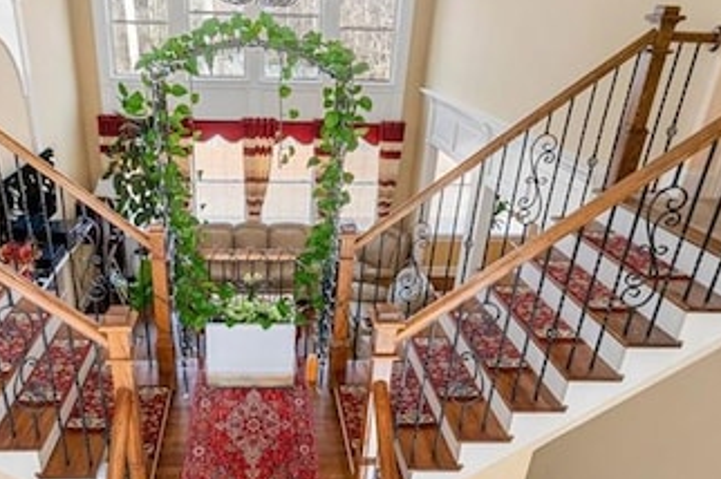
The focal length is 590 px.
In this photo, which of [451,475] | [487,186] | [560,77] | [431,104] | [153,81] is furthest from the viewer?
[431,104]

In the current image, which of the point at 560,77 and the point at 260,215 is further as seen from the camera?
the point at 260,215

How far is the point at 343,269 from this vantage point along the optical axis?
3.30 metres

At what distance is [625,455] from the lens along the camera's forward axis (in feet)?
12.1

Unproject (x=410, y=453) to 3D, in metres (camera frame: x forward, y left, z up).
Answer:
(2.65, -0.21, -0.96)

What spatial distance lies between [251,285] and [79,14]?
206 inches

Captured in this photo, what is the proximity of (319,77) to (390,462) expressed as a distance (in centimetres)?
633

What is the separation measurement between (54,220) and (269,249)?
2859 mm

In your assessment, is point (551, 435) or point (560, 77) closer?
point (551, 435)

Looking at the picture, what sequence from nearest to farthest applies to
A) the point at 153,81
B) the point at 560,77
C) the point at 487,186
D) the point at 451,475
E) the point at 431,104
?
the point at 451,475, the point at 153,81, the point at 560,77, the point at 487,186, the point at 431,104

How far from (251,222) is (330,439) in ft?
17.0

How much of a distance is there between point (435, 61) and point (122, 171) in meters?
4.81

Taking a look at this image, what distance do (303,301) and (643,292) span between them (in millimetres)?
1986

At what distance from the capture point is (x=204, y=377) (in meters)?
3.44

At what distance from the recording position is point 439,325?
3561 millimetres

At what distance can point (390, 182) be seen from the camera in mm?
8365

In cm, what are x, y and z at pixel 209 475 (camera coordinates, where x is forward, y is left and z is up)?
(281, 77, -118)

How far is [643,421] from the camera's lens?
3.58 metres

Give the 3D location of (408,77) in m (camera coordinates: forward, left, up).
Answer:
(8.08, -0.56, 2.12)

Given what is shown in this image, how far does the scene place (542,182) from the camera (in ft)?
16.6

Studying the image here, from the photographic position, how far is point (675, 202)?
3.60 metres

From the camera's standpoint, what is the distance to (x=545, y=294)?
3.26 meters

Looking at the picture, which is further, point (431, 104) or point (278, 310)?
point (431, 104)
